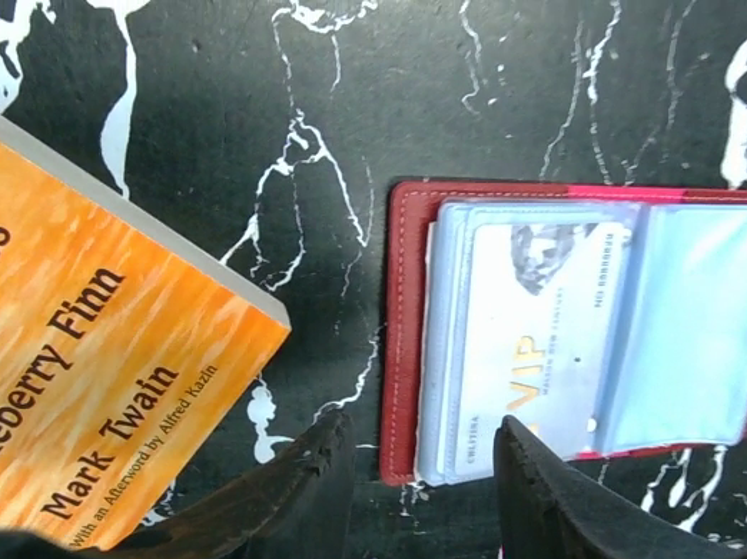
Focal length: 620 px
<question>Fingertips: closer than 12 cm to the pale credit card near [534, 336]? Answer yes or no.</question>
<answer>yes</answer>
<question>What's the distance from the claw tips to the orange paperback near [7, 329] (cm)?</question>
<answer>10.1 cm</answer>
